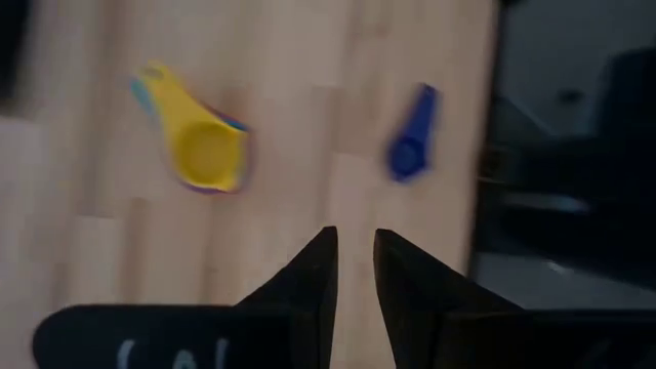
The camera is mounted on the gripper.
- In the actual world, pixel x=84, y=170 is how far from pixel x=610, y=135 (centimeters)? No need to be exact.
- Approximately 71 centimeters
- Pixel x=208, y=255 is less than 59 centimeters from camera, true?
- Yes
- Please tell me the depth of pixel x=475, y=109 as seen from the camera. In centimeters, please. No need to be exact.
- Approximately 45 centimeters
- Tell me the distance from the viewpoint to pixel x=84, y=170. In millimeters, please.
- Approximately 351 millimeters
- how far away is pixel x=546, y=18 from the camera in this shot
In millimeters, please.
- Approximately 474 millimeters
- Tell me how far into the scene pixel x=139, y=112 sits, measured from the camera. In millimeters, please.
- Approximately 361 millimeters
